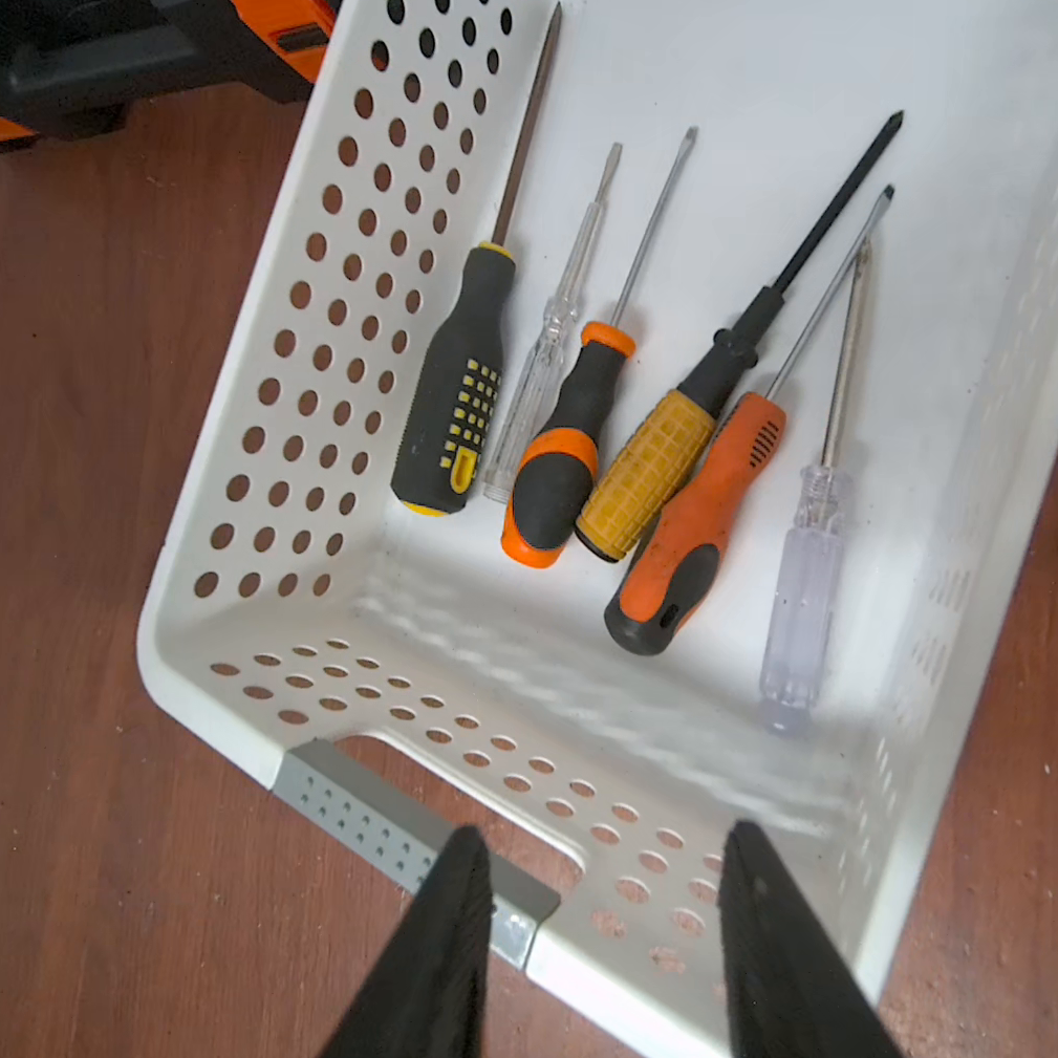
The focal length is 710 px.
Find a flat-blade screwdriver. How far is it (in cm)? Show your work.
Pixel: (438, 457)
Edges: (423, 513), (558, 7)
Span in pixels = √((558 − 423)² + (513 − 7)²) = 524 px
Real span ≈ 19.0 cm
Depth = focal length × real span ÷ span in pixels = 710 × 19.0 ÷ 524 = 25.7 cm
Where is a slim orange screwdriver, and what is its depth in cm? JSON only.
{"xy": [676, 566], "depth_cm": 21.2}
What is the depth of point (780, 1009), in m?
0.071
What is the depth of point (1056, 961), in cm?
18.6
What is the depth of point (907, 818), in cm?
13.3
